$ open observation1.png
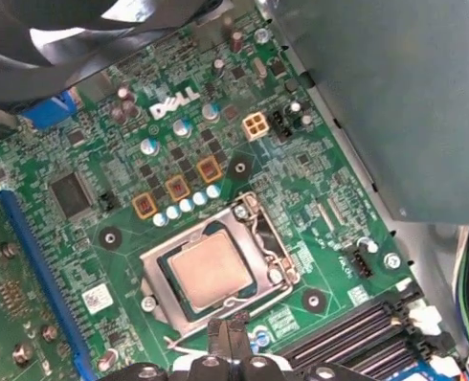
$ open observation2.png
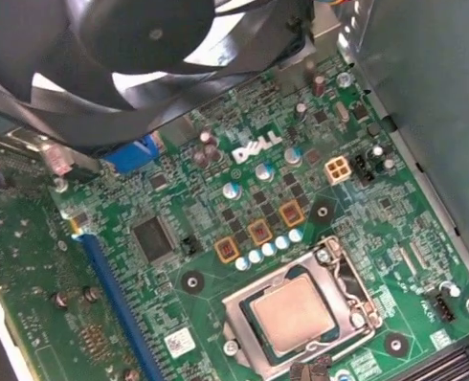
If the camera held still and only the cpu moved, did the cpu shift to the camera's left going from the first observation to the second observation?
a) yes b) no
b)
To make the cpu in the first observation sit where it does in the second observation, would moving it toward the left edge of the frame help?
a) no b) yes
a)
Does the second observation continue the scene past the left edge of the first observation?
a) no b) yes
b)
